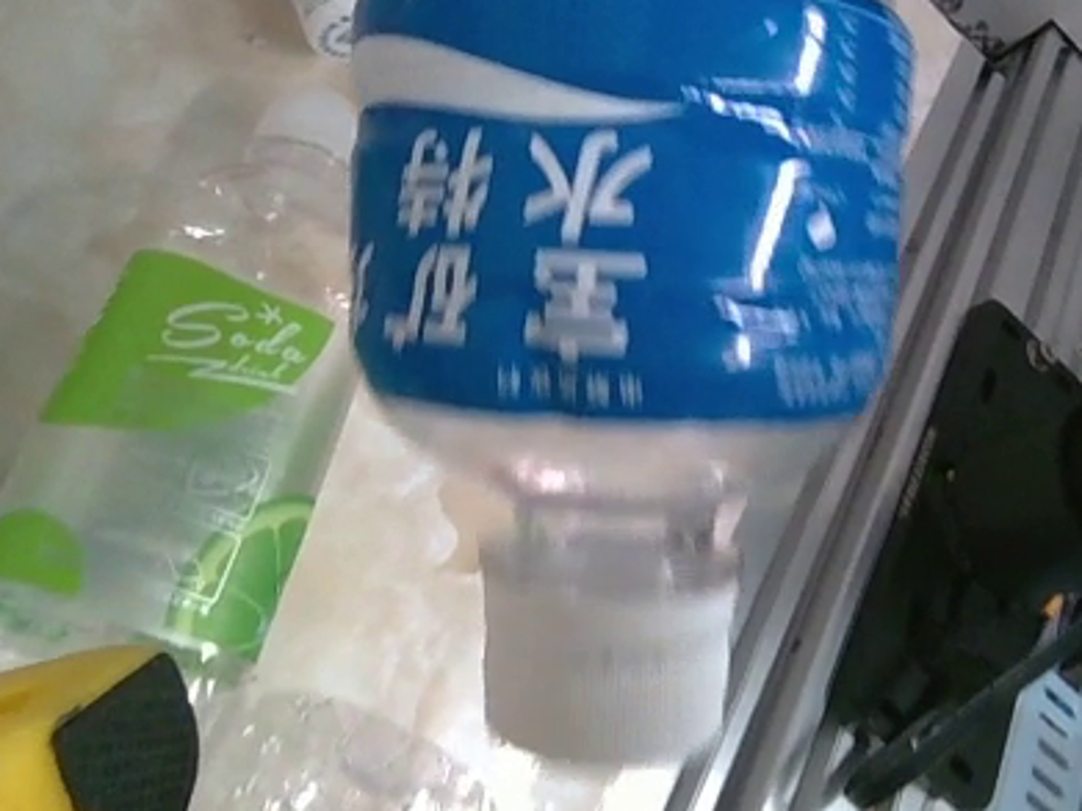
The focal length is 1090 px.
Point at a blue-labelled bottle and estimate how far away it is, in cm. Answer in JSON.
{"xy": [640, 250], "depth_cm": 10.1}
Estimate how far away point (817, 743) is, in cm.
34.5
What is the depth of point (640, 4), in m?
0.100
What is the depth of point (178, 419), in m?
0.213
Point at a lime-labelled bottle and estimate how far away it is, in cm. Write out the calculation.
Position in the image: (184, 444)
Endpoints: (71, 364), (318, 489)
Size in pixels = √((318 - 71)² + (489 - 364)²) = 277 px
True size ≈ 5.4 cm
Depth = focal length · true size / size in pixels = 1090 · 5.4 / 277 = 21.2 cm
